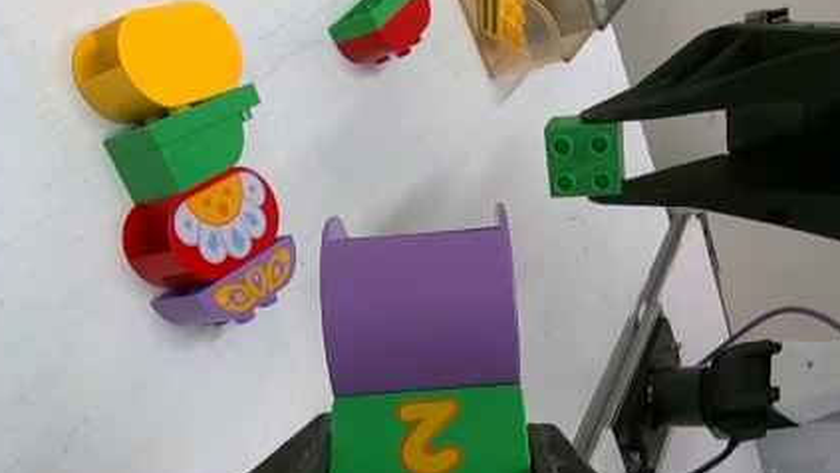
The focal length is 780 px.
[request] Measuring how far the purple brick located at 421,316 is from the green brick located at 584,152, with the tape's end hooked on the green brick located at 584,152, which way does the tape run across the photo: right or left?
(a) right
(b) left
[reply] (b)
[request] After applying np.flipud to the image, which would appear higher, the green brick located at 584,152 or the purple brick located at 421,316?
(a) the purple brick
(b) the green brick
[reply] (a)
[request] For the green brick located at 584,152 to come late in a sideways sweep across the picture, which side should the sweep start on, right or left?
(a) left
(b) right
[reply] (a)
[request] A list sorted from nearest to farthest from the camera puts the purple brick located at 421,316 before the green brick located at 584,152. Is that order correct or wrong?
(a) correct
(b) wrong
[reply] (a)
